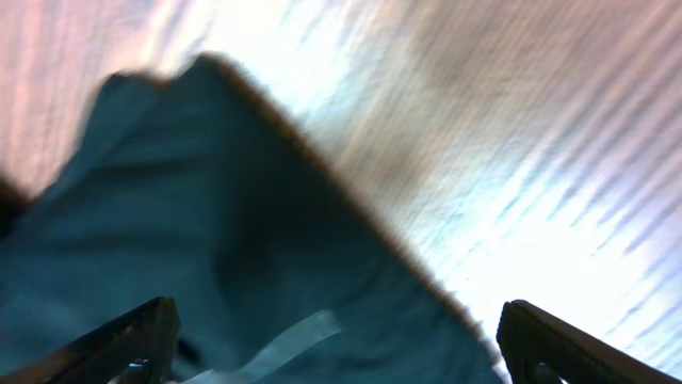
| the crumpled black garment seen at <203, 245> sideways correction | 6.2 centimeters left |
| approach-axis distance from the fingertips to the crumpled black garment seen at <203, 245> | 6.1 centimeters |
